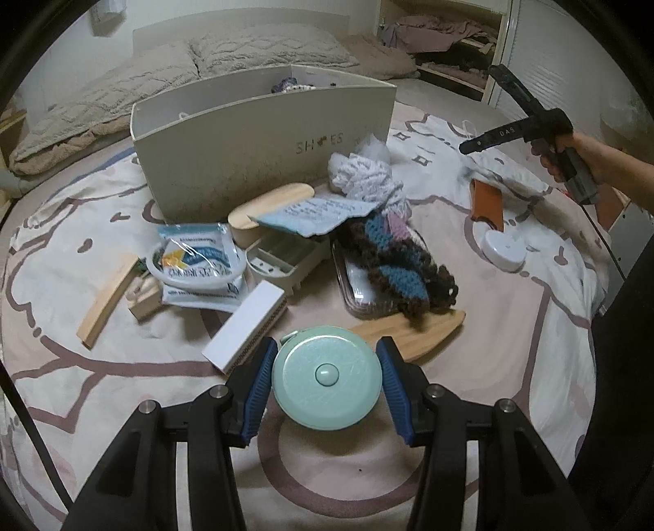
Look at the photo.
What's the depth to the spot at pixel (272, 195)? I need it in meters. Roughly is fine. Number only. 0.22
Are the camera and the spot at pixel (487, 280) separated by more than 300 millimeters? Nope
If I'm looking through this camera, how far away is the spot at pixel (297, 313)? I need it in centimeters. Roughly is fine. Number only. 17
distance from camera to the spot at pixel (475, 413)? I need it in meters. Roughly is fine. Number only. 0.07
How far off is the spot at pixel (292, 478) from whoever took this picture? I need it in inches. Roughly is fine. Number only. 4
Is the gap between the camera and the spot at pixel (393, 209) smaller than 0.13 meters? Nope
